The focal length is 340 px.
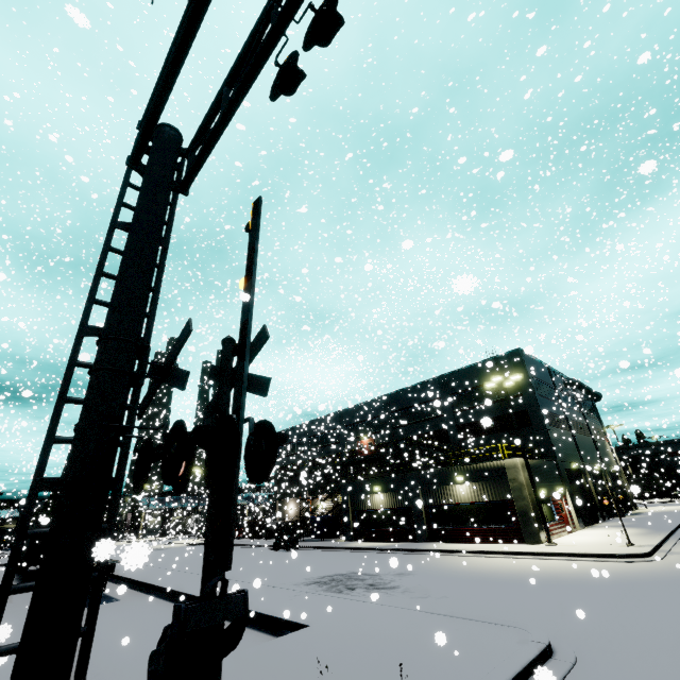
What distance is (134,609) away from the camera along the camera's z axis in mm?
14570

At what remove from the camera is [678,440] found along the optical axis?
73500 mm

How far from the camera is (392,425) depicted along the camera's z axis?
40.3 metres

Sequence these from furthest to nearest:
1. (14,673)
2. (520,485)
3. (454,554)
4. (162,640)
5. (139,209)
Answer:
(520,485), (454,554), (139,209), (162,640), (14,673)

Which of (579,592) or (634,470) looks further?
(634,470)

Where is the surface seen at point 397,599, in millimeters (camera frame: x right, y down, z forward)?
(2038, 9145, 11969)

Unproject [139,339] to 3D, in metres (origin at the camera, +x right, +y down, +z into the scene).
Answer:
(-2.63, -0.01, 4.46)

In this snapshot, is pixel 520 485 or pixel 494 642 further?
pixel 520 485

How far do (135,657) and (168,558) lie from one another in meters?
27.2

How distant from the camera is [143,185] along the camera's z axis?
5.38m

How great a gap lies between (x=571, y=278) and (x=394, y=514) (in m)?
24.0

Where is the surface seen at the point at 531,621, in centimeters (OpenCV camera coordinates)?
(506, 741, 897)

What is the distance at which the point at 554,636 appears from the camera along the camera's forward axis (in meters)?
7.71

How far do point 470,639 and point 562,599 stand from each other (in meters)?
5.28

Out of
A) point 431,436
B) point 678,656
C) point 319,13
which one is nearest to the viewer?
point 319,13

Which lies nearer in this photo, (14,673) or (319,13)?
(14,673)

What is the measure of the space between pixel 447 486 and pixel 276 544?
1633cm

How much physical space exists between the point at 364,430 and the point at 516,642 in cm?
3678

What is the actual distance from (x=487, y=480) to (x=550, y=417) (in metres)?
12.4

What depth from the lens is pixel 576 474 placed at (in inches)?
1231

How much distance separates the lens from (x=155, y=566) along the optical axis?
23.7m

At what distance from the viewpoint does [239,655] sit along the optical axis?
7574mm

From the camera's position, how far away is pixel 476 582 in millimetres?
13453
